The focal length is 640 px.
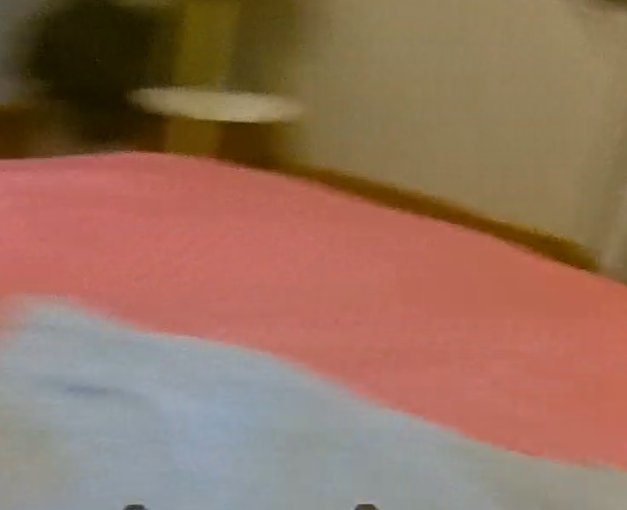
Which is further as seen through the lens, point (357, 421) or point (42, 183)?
point (42, 183)

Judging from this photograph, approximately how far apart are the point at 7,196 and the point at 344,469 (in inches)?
15.65

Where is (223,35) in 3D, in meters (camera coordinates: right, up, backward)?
(-0.208, 0.545, -1.517)

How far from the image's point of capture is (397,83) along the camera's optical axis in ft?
6.007

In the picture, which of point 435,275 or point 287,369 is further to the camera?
point 435,275

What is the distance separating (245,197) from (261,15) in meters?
1.421

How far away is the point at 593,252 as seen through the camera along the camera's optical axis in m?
1.819

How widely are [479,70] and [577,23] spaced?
324 millimetres

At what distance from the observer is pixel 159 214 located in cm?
52.5

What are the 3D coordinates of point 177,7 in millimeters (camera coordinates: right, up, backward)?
(-388, 758, -1819)

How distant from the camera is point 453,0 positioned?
169.7cm

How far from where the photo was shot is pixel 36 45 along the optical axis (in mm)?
1618

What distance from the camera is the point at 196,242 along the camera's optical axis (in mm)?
489

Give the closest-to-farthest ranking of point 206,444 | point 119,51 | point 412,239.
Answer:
1. point 206,444
2. point 412,239
3. point 119,51

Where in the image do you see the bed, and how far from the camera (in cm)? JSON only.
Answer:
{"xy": [417, 278], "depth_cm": 49.1}

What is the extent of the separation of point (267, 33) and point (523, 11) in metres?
0.740

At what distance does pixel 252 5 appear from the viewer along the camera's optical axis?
5.974 ft

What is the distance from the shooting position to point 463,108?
180.1 centimetres

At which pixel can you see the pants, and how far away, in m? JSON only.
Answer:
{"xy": [245, 450], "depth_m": 0.297}
